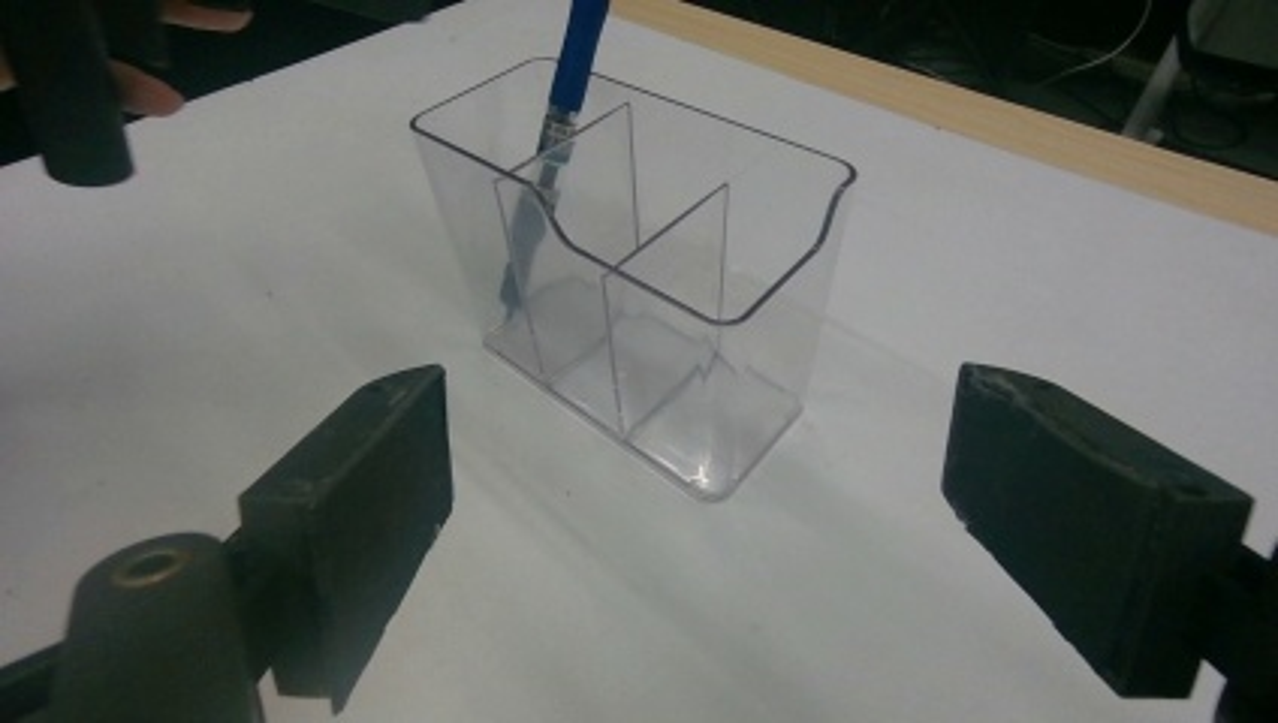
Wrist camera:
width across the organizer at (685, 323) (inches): 5.2
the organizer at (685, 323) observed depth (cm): 16.8
